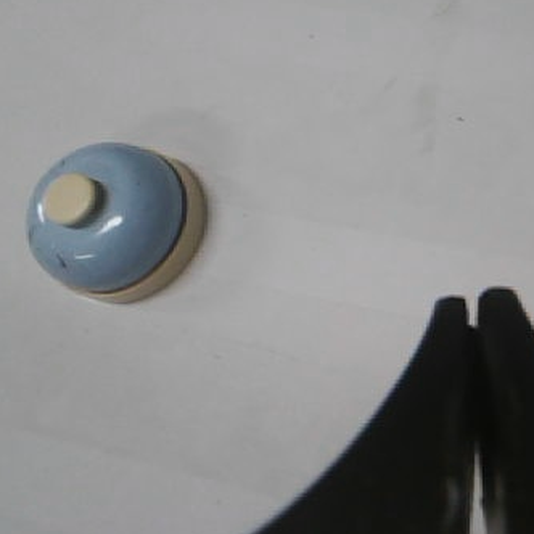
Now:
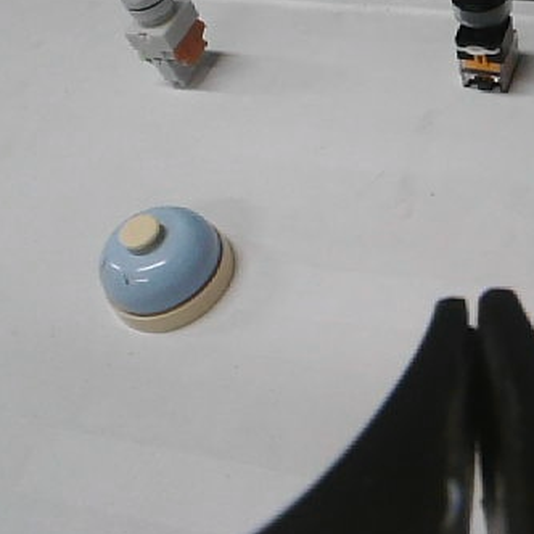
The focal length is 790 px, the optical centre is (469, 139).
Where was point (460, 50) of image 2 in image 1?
out of view
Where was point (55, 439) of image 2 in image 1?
[8, 441]
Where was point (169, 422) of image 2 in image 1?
[142, 427]
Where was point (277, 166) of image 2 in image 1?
[252, 59]
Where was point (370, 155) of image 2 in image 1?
[376, 48]
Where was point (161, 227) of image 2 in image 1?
[99, 188]
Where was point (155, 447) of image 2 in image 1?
[128, 461]
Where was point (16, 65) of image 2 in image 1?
out of view
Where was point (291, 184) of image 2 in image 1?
[272, 89]
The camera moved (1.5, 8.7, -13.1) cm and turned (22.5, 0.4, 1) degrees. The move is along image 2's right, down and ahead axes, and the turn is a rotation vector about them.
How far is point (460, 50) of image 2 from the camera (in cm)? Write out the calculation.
Same point in image 1: out of view, so can't triangulate
Depth: about 46.4 cm
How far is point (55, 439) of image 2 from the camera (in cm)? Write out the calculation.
Same point in image 1: (8, 441)
Lens distortion: small
Corrected for the turn = (8, 441) rotated by (-22.5, -0.4, -1) degrees = (-125, 902)
Disparity in y = 902 - 439 = 463 px
Pixels from centre = 902 - 139 = 763 px
Depth = (focal length * move down - pixels from centre * move ahead) / disparity = (790 * 8.7 - 763 * (-13.1)) / 463 = (6873 - (-9995.3)) / 463 = 16868.3 / 463 = 36.4 cm
